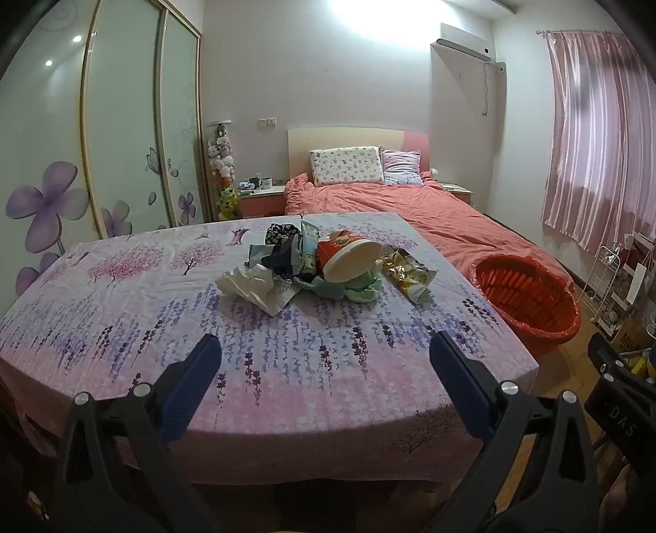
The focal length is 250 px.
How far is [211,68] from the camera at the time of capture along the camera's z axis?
5.517 feet

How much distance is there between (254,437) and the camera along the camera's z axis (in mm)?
183

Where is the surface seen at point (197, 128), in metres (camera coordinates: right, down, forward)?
(-1.238, -1.319, 1.914)

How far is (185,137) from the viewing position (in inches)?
65.93

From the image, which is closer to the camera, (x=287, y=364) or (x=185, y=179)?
(x=287, y=364)

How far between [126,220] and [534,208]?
356.4 cm

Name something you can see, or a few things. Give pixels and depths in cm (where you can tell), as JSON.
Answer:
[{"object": "table", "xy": [122, 311], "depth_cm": 31.3}, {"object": "yellow snack packet", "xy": [407, 276], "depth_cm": 38.9}, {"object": "tipped red-and-cream paper cup", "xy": [349, 260], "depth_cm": 34.9}, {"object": "sliding wardrobe", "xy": [122, 122]}, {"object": "crumpled white tissue", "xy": [250, 284], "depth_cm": 34.2}, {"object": "tube", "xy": [308, 250], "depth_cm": 39.1}]

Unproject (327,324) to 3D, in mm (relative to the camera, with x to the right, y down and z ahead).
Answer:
(0, 74, 317)

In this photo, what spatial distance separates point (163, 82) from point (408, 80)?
7.467ft

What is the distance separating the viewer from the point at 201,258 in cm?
47.0

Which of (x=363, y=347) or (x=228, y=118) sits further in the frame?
(x=228, y=118)

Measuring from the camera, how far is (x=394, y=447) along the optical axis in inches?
8.15

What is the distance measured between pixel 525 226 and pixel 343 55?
2.70 meters

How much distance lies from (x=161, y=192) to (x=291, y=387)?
173.8 centimetres

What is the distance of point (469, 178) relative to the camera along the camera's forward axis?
2625 millimetres

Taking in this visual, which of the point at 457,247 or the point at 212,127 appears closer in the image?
the point at 457,247

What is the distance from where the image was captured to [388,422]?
0.20m

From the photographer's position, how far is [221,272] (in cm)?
42.3
